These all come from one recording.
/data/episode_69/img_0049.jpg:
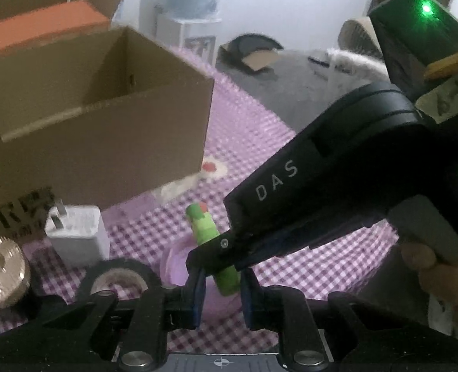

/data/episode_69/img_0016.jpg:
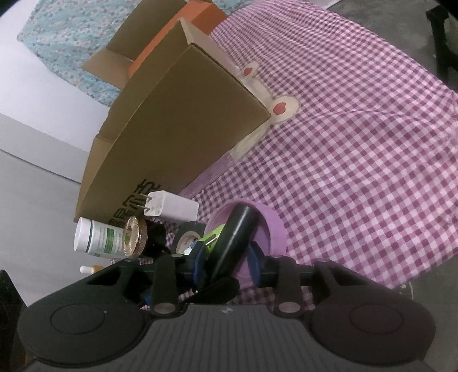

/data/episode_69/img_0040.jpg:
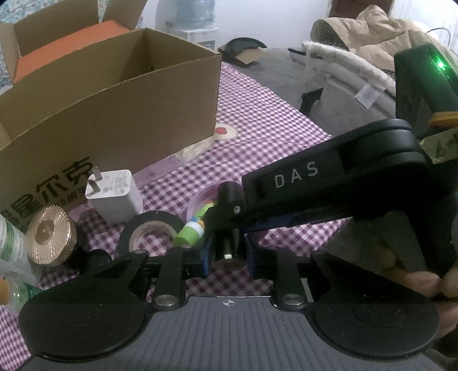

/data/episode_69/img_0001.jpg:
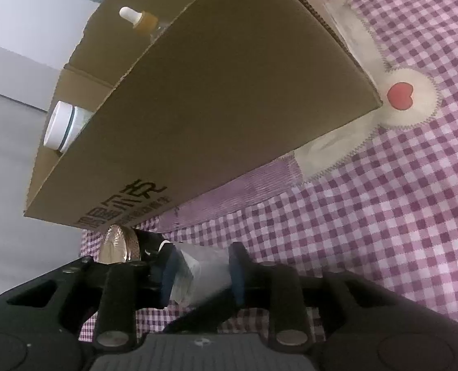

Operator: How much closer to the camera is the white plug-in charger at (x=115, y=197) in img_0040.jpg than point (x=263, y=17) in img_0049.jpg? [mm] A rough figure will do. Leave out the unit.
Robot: 1637
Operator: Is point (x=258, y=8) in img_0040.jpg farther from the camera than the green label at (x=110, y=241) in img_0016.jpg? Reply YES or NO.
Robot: YES
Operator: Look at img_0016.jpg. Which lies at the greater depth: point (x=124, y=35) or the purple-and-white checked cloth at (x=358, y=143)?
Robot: point (x=124, y=35)
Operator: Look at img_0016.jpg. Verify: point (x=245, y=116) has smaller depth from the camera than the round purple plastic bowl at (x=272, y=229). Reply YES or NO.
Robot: NO
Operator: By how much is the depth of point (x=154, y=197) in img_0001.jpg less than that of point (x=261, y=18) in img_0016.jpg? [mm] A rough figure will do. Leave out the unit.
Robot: 56
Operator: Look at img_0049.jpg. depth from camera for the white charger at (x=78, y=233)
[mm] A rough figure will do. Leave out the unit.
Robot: 185
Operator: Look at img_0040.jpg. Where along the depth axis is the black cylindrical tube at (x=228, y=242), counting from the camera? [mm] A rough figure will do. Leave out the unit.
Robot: 123
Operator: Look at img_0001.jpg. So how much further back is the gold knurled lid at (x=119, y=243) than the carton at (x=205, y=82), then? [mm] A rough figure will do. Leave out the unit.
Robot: 101
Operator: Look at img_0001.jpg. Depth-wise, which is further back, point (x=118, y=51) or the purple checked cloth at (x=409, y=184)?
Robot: point (x=118, y=51)
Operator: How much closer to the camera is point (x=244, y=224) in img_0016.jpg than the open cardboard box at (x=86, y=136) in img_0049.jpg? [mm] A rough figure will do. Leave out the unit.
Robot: 57
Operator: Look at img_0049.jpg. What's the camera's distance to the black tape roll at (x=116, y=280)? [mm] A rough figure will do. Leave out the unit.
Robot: 207
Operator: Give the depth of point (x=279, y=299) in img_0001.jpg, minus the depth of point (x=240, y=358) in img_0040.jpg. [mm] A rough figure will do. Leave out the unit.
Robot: 38
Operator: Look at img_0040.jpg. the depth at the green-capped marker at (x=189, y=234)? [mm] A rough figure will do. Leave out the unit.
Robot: 141
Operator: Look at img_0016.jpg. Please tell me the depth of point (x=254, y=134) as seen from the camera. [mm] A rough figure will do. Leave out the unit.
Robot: 215
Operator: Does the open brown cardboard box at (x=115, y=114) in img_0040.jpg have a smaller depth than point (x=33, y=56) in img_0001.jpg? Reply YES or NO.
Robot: YES
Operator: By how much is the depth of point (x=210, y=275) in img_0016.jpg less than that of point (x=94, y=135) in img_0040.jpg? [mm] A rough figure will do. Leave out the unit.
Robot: 25
